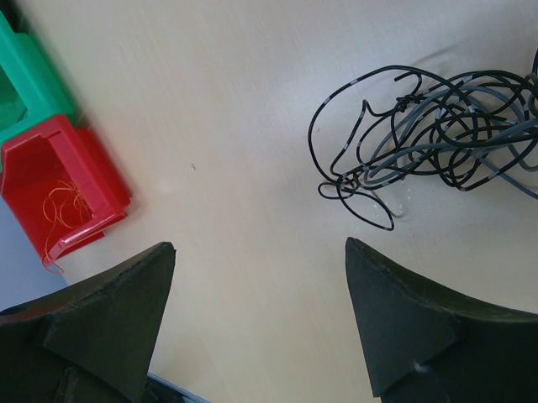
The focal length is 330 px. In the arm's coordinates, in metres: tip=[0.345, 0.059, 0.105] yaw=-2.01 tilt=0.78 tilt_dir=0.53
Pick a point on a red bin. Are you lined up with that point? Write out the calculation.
Red bin: at (62, 188)
Where the gripper would land if lowered vertically: (342, 191)
Offset right in the picture ~ -0.400 m
Offset up in the picture ~ -0.095 m
Picture right, in the arm's axes = (cos(yaw), sin(yaw)) = (cos(-2.01), sin(-2.01)) = (-0.425, -0.905)
Picture up, in the arm's axes = (-sin(yaw), cos(yaw)) = (0.905, -0.425)
Move = offset right * picture right + offset up * picture up = -0.400 * (-0.425, -0.905) + (-0.095) * (0.905, -0.425) = (0.084, 0.402) m
Goal = tip + move = (0.345, 0.059) + (0.084, 0.402) = (0.429, 0.461) m
Distance to move = sqrt(0.084**2 + 0.402**2) = 0.411 m
Lined up (within 0.02 m)? 0.411 >= 0.02, so no
